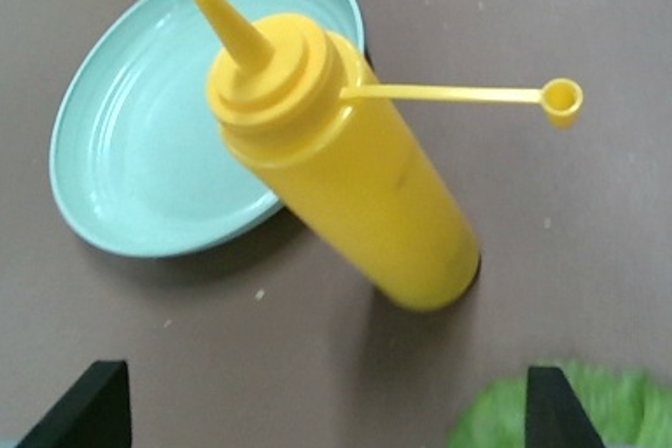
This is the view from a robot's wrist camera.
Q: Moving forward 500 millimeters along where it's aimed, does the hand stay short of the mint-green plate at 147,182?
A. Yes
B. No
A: B
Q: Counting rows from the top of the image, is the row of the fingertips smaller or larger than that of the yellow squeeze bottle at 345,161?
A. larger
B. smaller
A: A
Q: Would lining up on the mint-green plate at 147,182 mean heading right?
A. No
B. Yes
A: A
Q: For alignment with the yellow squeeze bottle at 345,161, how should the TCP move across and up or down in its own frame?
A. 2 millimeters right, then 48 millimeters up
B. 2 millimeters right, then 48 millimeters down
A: A
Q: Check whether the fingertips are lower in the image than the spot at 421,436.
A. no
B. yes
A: A
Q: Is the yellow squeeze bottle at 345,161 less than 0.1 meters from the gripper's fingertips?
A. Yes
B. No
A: A
